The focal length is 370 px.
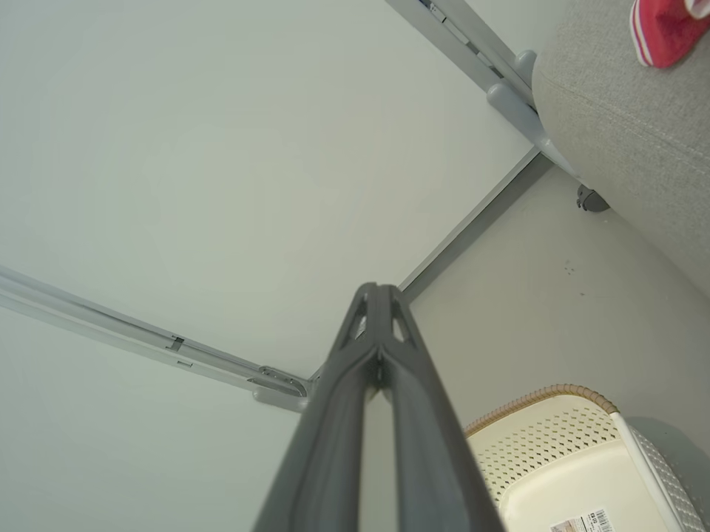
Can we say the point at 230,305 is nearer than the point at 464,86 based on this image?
No

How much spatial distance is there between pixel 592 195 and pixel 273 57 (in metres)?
0.60

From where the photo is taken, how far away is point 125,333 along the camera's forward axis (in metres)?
0.95

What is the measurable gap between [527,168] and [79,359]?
1094 mm

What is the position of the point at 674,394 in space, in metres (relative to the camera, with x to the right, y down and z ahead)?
(0.388, 0.157, 0.418)

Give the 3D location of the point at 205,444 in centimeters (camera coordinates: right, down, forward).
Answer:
(-34.5, 41.5, 84.9)

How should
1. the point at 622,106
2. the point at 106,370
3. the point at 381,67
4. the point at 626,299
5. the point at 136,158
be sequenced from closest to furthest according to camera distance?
the point at 622,106, the point at 626,299, the point at 381,67, the point at 136,158, the point at 106,370

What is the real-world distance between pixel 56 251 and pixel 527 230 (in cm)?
106.5

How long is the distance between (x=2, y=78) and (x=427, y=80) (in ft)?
2.50

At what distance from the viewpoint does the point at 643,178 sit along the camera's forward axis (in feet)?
0.84

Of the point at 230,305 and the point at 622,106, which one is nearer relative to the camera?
the point at 622,106

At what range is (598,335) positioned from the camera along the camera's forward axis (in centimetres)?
52.8

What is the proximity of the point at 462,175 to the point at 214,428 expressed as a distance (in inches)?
32.56

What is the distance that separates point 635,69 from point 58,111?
0.88 metres

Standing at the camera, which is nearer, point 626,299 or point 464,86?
point 626,299

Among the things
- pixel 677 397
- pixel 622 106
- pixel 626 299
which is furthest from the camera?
pixel 626 299

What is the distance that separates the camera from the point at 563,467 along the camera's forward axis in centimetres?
47.7

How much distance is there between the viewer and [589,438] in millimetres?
441

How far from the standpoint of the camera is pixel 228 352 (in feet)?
3.54

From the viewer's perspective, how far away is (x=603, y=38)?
0.29 metres

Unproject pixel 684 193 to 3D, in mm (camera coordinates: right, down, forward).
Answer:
(211, -46, 220)

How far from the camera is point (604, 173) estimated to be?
31.6 cm

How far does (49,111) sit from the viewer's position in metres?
0.67
